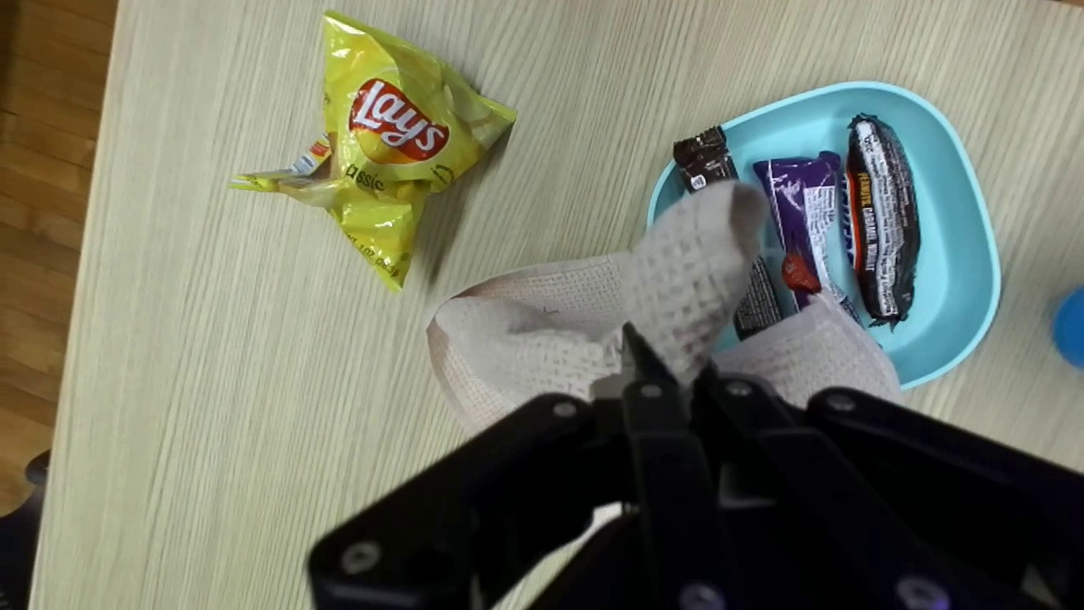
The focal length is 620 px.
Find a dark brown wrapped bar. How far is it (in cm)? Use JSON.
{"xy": [708, 157], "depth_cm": 37.0}
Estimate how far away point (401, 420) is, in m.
0.462
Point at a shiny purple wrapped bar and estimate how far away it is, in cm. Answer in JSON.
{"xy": [783, 191], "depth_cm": 37.4}
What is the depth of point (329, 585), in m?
0.080
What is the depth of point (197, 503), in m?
0.496
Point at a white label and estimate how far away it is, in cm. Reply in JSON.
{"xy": [886, 229], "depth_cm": 36.8}
